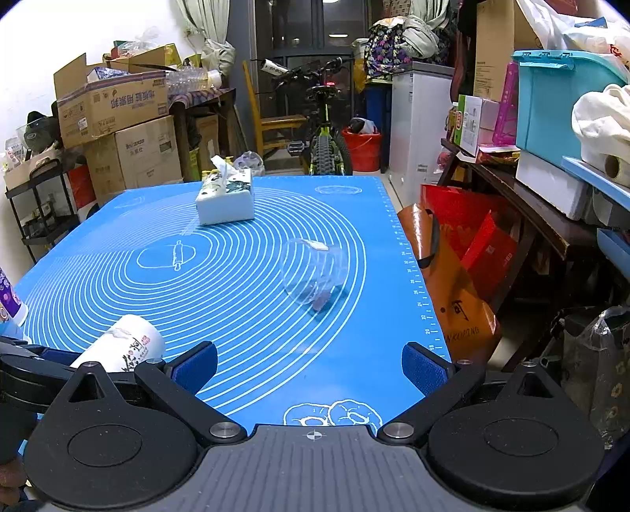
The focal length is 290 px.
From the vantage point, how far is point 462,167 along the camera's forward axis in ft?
3.670

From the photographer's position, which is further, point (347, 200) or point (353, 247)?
point (347, 200)

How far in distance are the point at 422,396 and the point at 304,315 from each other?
0.134m

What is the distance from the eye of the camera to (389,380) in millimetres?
219

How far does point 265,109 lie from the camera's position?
238.4 cm

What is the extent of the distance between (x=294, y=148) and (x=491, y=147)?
0.859 meters

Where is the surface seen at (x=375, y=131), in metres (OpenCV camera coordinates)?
(0.485, -1.125, 2.061)

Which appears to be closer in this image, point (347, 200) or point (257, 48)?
point (347, 200)

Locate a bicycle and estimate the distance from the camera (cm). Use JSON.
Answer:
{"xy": [327, 146], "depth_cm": 85.2}

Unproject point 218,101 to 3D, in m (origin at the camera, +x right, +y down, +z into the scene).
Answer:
(-0.591, -1.091, 1.539)

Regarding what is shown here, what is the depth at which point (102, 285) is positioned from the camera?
13.15 inches

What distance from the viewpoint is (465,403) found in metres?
0.068

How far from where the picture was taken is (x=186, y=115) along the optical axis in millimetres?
1236

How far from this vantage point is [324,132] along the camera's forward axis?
1.135 m

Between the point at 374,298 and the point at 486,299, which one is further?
the point at 486,299

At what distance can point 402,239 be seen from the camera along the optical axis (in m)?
0.400

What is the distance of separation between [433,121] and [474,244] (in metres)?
0.806

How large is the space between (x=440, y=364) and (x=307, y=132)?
1.794 meters
